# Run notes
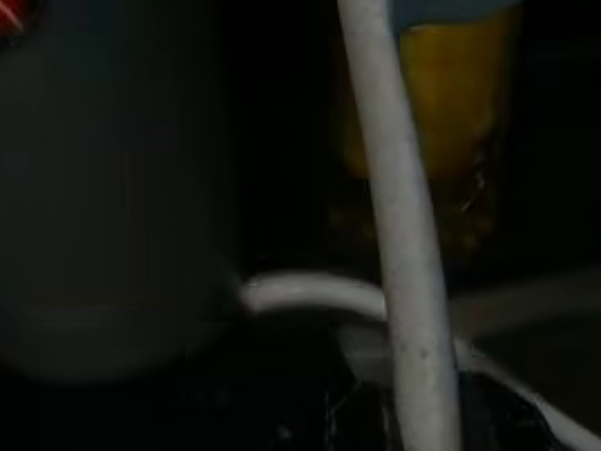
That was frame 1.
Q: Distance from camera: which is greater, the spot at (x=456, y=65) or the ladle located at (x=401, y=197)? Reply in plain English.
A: The spot at (x=456, y=65) is the farther one.
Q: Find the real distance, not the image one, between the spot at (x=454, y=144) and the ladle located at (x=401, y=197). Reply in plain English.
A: Just about 31.5 centimeters.
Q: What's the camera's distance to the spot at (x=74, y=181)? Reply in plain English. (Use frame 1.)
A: Roughly 28.9 centimeters from the viewpoint.
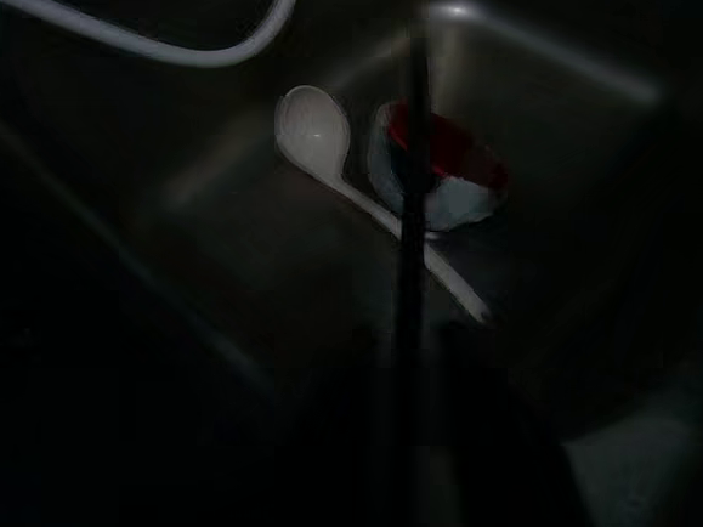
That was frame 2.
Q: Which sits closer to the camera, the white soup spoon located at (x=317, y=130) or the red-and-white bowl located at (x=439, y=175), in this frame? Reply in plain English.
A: The red-and-white bowl, I think.
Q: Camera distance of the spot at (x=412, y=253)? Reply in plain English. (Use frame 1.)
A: Roughly 9.0 centimeters.
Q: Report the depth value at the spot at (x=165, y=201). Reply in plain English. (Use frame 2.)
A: 37.0 centimeters.
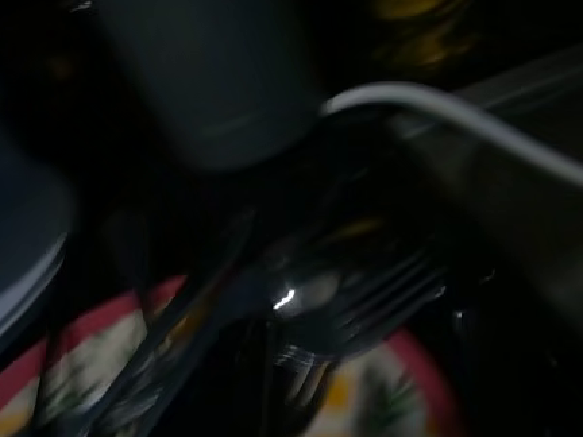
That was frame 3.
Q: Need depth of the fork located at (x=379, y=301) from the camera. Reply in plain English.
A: The camera is 20.1 centimeters from the fork located at (x=379, y=301).
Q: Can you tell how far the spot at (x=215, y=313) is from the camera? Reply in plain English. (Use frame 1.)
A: 34.7 centimeters or so.
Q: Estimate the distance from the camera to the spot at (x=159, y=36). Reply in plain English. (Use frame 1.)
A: Maybe 28.3 centimeters.
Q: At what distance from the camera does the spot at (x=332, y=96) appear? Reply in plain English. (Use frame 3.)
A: About 36.3 centimeters from the camera.
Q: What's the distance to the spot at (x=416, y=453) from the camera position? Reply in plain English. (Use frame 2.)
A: 8.2 centimeters, roughly.
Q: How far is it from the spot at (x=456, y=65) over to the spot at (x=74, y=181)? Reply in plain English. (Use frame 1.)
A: About 17.4 centimeters.
